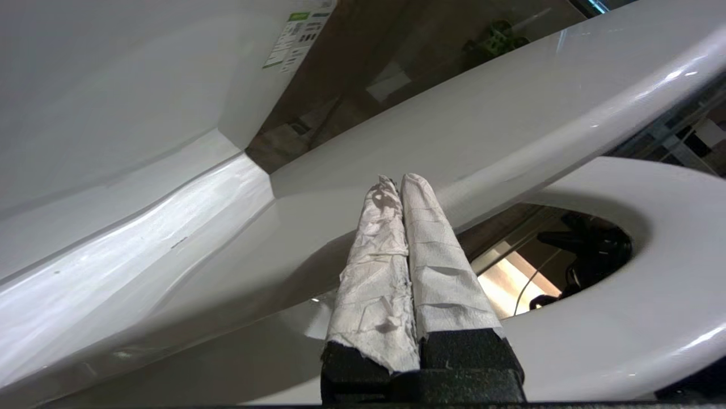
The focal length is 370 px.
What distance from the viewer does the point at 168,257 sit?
1.223 ft

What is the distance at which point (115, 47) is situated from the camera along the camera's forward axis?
211 millimetres

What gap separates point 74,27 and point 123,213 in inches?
9.32

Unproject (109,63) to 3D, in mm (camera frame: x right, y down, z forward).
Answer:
(-153, -86, 217)

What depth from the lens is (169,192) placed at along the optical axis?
1.398ft

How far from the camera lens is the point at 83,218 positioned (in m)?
0.319

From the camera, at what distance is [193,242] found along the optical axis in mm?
396

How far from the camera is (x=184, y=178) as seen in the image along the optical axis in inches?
17.05

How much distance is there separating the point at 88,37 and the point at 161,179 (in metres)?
0.218

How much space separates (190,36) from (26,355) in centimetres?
26.5

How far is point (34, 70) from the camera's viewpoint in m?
0.182

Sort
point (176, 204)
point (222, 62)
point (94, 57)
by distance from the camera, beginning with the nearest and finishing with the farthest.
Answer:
point (94, 57), point (222, 62), point (176, 204)

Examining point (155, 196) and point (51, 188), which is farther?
point (155, 196)

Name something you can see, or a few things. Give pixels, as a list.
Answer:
- seat ring (653, 295)

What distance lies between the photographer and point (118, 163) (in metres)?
0.303

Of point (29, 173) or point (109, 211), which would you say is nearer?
point (29, 173)

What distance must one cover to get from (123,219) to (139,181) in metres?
0.054

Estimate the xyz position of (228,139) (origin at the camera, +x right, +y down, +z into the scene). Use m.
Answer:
(-0.172, -0.086, 0.461)
